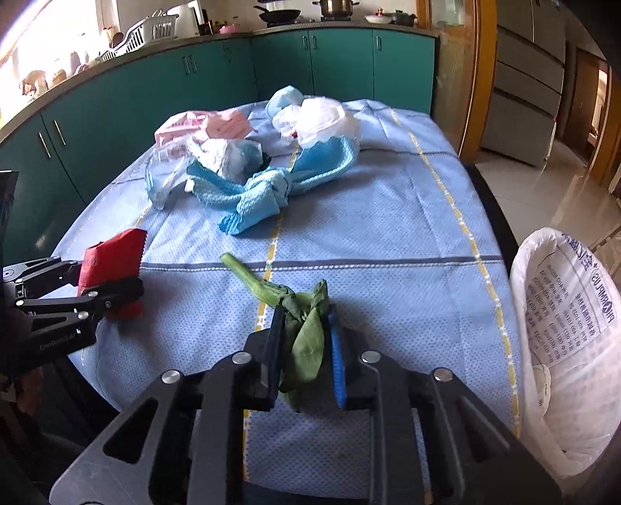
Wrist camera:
The spot at pixel (333, 164) is at a depth of 20.7 cm.
From the lens, the spot at pixel (248, 452) is about 8.6 cm away.
When the spot at pixel (190, 124) and the spot at pixel (474, 155) are compared by camera distance, the farther is the spot at pixel (474, 155).
Seen from the camera, the spot at pixel (486, 312) lies at a depth of 12.1 cm.
Between the spot at pixel (455, 239) and the spot at pixel (285, 389), the one more in the foreground is the spot at pixel (285, 389).
